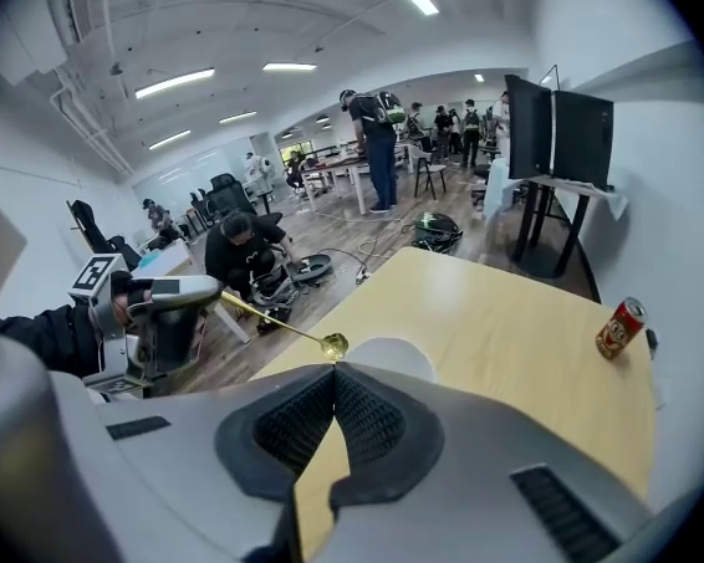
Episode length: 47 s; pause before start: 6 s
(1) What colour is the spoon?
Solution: Gold
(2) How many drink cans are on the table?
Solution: One
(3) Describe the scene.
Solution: A gripper is over a light wooden table in a busy, white-walled room with a wood-look floor. Another hand-held device on the left holds a utensil, and a drink can stands on the right. Several people are working in the background, one of them crouching near some cables.
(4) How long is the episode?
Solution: 47 s
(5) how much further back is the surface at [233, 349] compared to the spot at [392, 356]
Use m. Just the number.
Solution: 1.05
